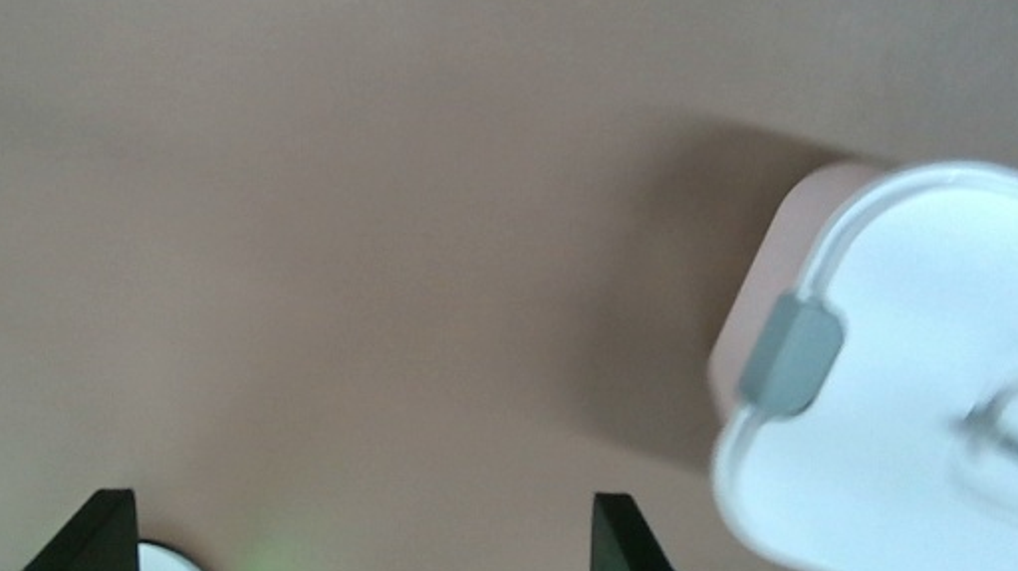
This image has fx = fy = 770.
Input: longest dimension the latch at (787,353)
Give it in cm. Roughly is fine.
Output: 7cm
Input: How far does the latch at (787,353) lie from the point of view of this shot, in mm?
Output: 386mm
